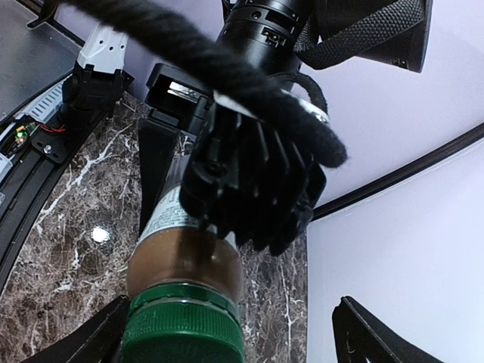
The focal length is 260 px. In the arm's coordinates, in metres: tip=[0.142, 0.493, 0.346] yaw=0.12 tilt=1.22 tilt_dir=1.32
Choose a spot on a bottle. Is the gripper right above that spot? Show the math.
Bottle: pixel (185, 279)
Spot straight below the gripper: (70, 314)
Gap right in the image: about -0.026 m, ignoring height (the point only appears right of the landing spot because of the viewpoint)
Gap up in the image: about 0.008 m
Image right, in the arm's axes = (cos(yaw), sin(yaw)) = (cos(0.12), sin(0.12)) = (0.993, 0.120)
Image up, in the arm's axes = (-sin(yaw), cos(yaw)) = (-0.120, 0.993)
Move = gap right * image right + gap up * image up = -0.026 * (0.993, 0.120) + 0.008 * (-0.120, 0.993) = (-0.027, 0.005) m
Goal = tip + move = (0.142, 0.493) + (-0.027, 0.005) = (0.115, 0.498) m
Length of the move = sqrt((-0.027)^2 + 0.005^2) = 0.027 m
Lined up (within 0.02 m)? 0.027 >= 0.02, so no
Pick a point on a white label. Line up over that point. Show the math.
White label: pixel (169, 215)
Spot straight below the gripper: (70, 314)
Gap right in the image: about -0.029 m, ignoring height (the point only appears right of the landing spot because of the viewpoint)
Gap up in the image: about 0.038 m
Image right, in the arm's axes = (cos(yaw), sin(yaw)) = (cos(0.12), sin(0.12)) = (0.993, 0.120)
Image up, in the arm's axes = (-sin(yaw), cos(yaw)) = (-0.120, 0.993)
Move = gap right * image right + gap up * image up = -0.029 * (0.993, 0.120) + 0.038 * (-0.120, 0.993) = (-0.033, 0.034) m
Goal = tip + move = (0.142, 0.493) + (-0.033, 0.034) = (0.109, 0.527) m
Length of the move = sqrt((-0.033)^2 + 0.034^2) = 0.047 m
Lined up already (within 0.02 m)? 0.047 >= 0.02, so no
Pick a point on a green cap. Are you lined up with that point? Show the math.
Green cap: pixel (180, 323)
Spot straight below the gripper: (70, 314)
Gap right in the image: about -0.034 m, ignoring height (the point only appears right of the landing spot because of the viewpoint)
Gap up in the image: about -0.008 m
Image right, in the arm's axes = (cos(yaw), sin(yaw)) = (cos(0.12), sin(0.12)) = (0.993, 0.120)
Image up, in the arm's axes = (-sin(yaw), cos(yaw)) = (-0.120, 0.993)
Move = gap right * image right + gap up * image up = -0.034 * (0.993, 0.120) + (-0.008) * (-0.120, 0.993) = (-0.033, -0.012) m
Goal = tip + move = (0.142, 0.493) + (-0.033, -0.012) = (0.109, 0.481) m
Length of the move = sqrt((-0.033)^2 + (-0.012)^2) = 0.035 m
Lined up (within 0.02 m)? 0.035 >= 0.02, so no
